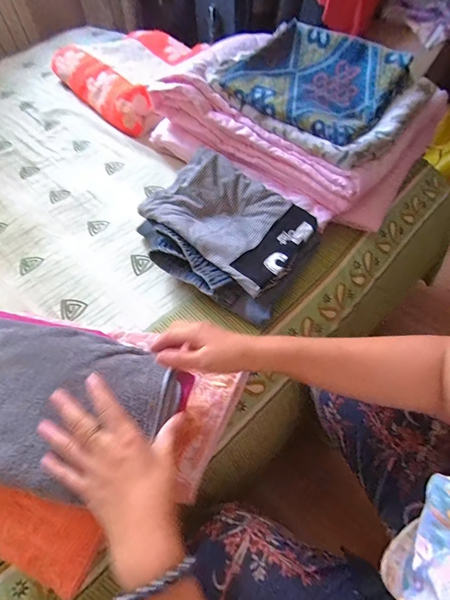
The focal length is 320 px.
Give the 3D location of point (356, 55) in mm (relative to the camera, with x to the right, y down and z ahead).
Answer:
(265, -492, 653)

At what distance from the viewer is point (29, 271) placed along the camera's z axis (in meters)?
0.611

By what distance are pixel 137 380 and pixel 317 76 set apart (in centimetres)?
71.0

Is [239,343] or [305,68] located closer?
[239,343]

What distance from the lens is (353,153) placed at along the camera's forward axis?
1.843 feet

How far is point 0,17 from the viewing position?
1341 mm

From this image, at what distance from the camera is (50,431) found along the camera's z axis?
34.6cm

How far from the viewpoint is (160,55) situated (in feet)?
3.142

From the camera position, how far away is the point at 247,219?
623 millimetres

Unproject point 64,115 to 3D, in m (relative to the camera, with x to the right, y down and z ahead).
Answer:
(-0.454, -0.524, 0.922)

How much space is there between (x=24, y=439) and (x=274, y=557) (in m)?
0.307

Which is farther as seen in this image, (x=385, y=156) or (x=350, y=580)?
(x=385, y=156)

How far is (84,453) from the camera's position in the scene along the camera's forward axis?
1.065 feet

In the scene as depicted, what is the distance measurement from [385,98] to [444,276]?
29.95 inches

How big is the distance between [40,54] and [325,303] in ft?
4.394

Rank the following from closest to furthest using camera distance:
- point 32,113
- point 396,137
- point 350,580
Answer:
point 350,580 < point 396,137 < point 32,113

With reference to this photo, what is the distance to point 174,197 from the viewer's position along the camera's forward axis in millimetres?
641

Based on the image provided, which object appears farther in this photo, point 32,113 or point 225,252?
point 32,113

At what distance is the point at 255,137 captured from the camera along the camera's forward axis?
0.641 m

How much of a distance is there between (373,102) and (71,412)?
0.729 meters

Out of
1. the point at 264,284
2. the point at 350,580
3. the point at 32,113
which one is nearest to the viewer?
the point at 350,580

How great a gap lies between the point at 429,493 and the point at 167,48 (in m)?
1.194

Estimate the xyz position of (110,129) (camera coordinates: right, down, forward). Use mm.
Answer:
(-305, -456, 866)
